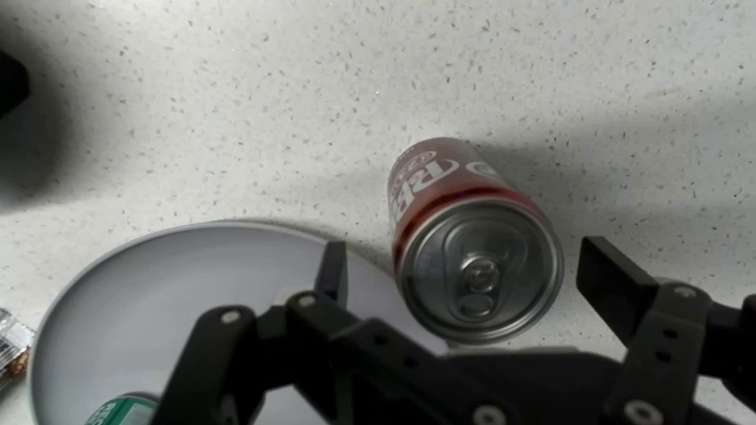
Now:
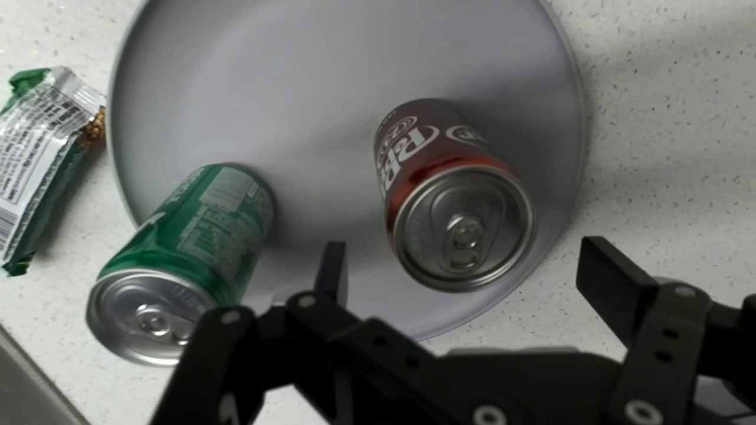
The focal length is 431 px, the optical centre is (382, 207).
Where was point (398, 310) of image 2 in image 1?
out of view
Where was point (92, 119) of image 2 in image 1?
[17, 356]
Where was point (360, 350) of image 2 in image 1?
on the gripper
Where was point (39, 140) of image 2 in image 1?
out of view
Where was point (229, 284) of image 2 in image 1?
out of view
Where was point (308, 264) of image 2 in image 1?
out of view
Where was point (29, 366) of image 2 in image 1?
out of view
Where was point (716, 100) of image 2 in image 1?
hidden
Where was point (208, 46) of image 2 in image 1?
[131, 304]
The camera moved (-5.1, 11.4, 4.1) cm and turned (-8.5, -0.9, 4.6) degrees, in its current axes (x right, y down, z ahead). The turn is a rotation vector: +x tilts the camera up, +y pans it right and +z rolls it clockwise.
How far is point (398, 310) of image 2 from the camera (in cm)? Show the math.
In image 1: out of view, so can't triangulate
Estimated depth ≈ 30.8 cm
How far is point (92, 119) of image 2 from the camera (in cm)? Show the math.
In image 1: (17, 356)
Lens distortion: small
With the camera's turn undone = (17, 356) rotated by (8.5, 0.9, -4.6) degrees = (54, 313)
Shift in y = 313 - 119 = 194 px
Pixels from centre = 313 - 207 = 106 px
Depth = (focal length × move down - pixels from centre × move ahead) / shift = (431 × 11.4 - 106 × 4.1) / 194 = (4913.4 - 434.6) / 194 = 4478.8 / 194 = 23.1 cm
